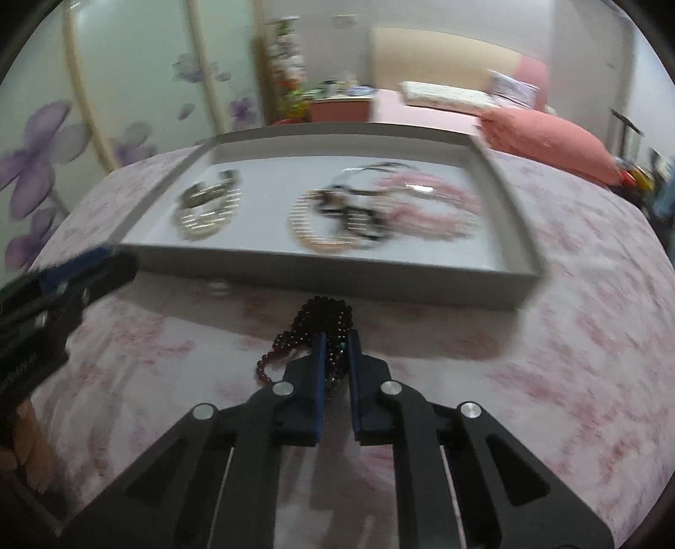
A string stretched from the surface at (393, 80) to the surface at (291, 181) would measure 197.3 cm.
The depth of the surface at (291, 181) is 24.1 cm.
The vector from the surface at (317, 497) to the surface at (414, 467) has a length of 7.0 cm.
Measured from the camera, the closer of the surface at (414, 467) and the surface at (247, 67) is the surface at (414, 467).
The distance from the camera to the surface at (260, 195) is 23.0 cm.
Of the surface at (393, 80) and the surface at (317, 497), the lower depth value goes to the surface at (317, 497).
The distance between the lens and the surface at (257, 388) is 12.0 cm.
